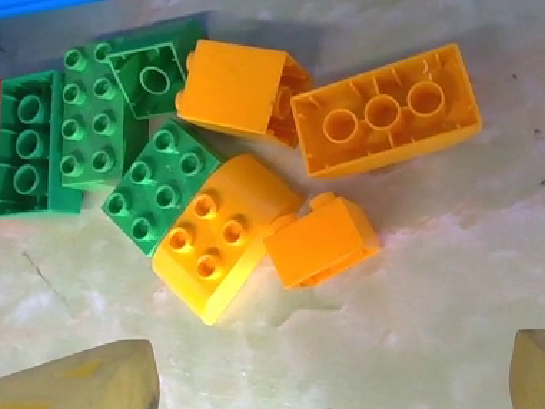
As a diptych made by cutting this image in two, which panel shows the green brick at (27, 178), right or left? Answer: left
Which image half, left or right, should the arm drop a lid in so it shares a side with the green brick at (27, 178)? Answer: left
